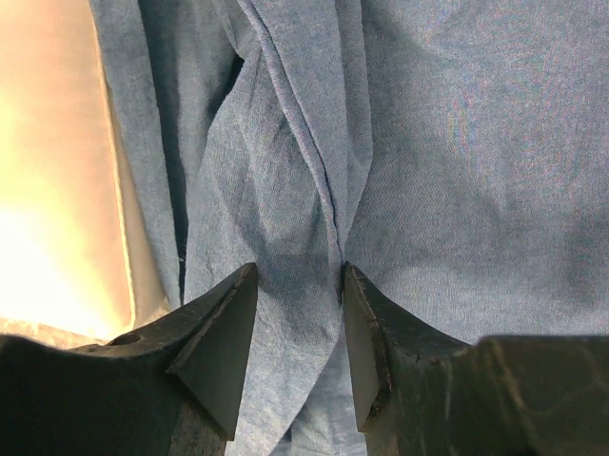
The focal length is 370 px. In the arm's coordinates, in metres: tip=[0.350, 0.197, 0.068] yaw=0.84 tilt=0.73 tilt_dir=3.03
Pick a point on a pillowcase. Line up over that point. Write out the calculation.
Pillowcase: at (457, 123)
Where the gripper would land: (304, 268)
Error right in the picture: about 0.046 m
Error up in the picture: about 0.056 m
Picture right, in the arm's axes = (cos(yaw), sin(yaw)) = (cos(0.84), sin(0.84)) = (0.667, 0.745)
Picture up, in the arm's axes = (-sin(yaw), cos(yaw)) = (-0.745, 0.667)
Move = error right * picture right + error up * picture up = 0.046 * (0.667, 0.745) + 0.056 * (-0.745, 0.667) = (-0.011, 0.072) m
Target = tip + move = (0.350, 0.197) + (-0.011, 0.072) = (0.339, 0.269) m
Distance to move = sqrt((-0.011)^2 + 0.072^2) = 0.073 m
Lined up before moving (within 0.02 m)? 0.073 >= 0.02, so no
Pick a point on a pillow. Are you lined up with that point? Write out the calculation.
Pillow: at (48, 171)
Where the gripper would land: (304, 268)
Error right in the picture: about -0.129 m
Error up in the picture: about 0.035 m
Picture right, in the arm's axes = (cos(yaw), sin(yaw)) = (cos(0.84), sin(0.84)) = (0.667, 0.745)
Picture up, in the arm's axes = (-sin(yaw), cos(yaw)) = (-0.745, 0.667)
Move = error right * picture right + error up * picture up = -0.129 * (0.667, 0.745) + 0.035 * (-0.745, 0.667) = (-0.112, -0.073) m
Target = tip + move = (0.350, 0.197) + (-0.112, -0.073) = (0.238, 0.124) m
Distance to move = sqrt((-0.112)^2 + (-0.073)^2) = 0.134 m
Lined up (within 0.02 m)? 0.134 >= 0.02, so no
